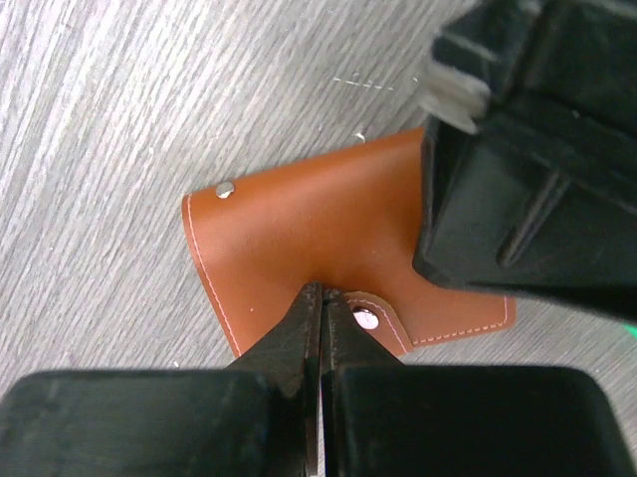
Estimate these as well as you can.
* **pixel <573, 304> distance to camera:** 9.5 centimeters
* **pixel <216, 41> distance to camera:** 13.4 centimeters
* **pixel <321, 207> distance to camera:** 14.2 centimeters
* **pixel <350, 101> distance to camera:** 14.3 centimeters
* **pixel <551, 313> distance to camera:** 18.2 centimeters
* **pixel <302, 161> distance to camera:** 14.7 centimeters
